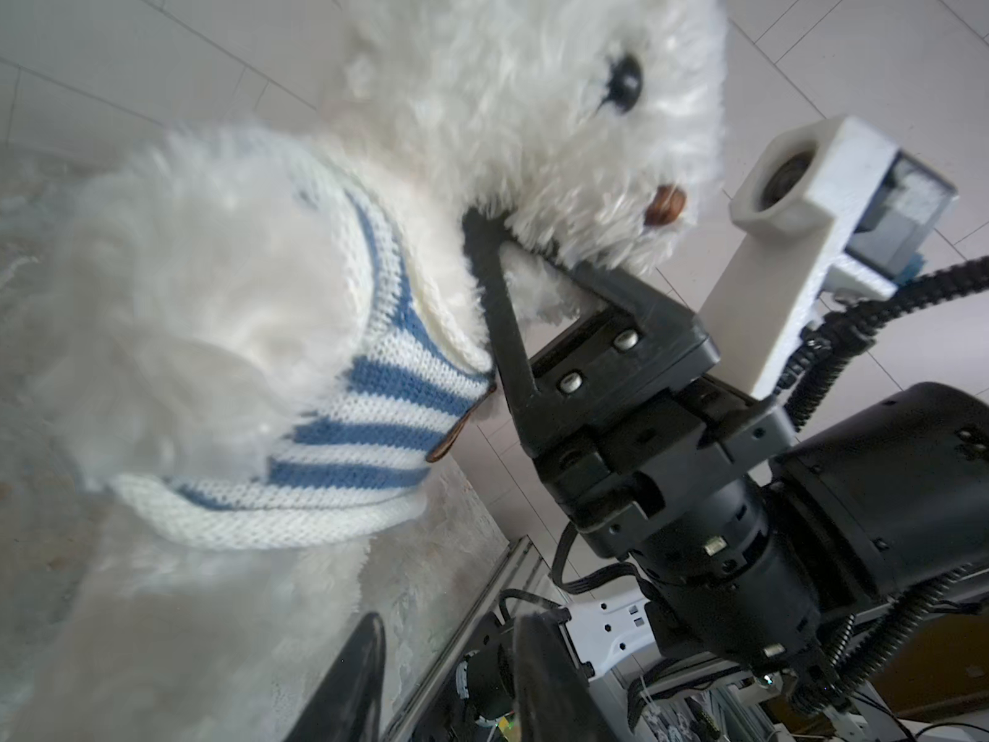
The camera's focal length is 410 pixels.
[request] Along the gripper's axis, how far is the brown badge at (448, 443) ahead of the jaws? Roughly is fine. Spell it out.
[reply] seventy-three millimetres
